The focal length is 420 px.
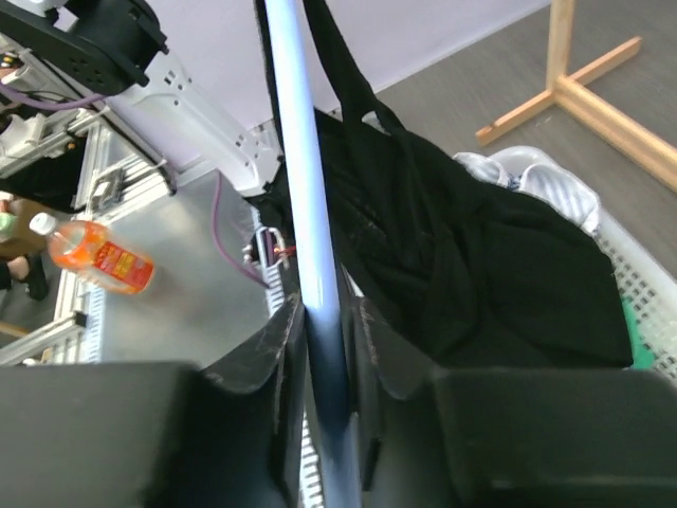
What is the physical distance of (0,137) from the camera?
4.036ft

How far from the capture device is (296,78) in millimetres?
135

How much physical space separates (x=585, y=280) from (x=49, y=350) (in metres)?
0.900

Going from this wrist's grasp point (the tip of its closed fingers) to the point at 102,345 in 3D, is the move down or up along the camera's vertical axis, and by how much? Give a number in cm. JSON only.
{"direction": "down", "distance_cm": 14.8}

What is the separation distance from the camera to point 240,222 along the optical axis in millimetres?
757

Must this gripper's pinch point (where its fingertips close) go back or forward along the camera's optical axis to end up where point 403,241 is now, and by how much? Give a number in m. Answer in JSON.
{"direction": "forward", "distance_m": 0.172}

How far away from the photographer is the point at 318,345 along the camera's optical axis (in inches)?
4.73

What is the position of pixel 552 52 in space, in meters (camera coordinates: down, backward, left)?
(-0.276, -0.563, -0.292)

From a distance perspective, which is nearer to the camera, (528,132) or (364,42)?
(528,132)

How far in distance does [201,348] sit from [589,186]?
24.07 inches

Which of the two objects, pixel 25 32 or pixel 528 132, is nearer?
pixel 25 32

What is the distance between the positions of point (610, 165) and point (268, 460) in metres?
0.634

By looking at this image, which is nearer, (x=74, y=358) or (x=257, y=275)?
(x=257, y=275)

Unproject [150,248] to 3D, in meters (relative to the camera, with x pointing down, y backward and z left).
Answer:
(-0.011, -0.821, 0.377)

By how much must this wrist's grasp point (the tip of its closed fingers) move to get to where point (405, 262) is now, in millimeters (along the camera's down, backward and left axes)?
(-11, -177, -54)

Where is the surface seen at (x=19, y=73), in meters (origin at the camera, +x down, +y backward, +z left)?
(-0.296, -0.675, 0.527)

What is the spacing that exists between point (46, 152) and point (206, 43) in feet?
2.760

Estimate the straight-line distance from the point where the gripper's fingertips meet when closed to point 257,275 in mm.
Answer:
544

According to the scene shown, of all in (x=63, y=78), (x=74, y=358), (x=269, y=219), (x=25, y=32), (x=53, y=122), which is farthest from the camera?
(x=53, y=122)

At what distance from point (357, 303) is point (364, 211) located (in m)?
0.194

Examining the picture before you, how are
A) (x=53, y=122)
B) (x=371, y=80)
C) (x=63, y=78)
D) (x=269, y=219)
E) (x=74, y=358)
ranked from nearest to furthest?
(x=269, y=219), (x=63, y=78), (x=74, y=358), (x=371, y=80), (x=53, y=122)

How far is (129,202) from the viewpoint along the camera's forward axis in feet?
3.021

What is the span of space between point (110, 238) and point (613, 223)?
0.709 m

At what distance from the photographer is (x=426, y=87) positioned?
2.477ft

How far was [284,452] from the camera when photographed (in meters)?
0.062

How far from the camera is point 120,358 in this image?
70.9cm

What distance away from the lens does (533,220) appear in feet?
1.248
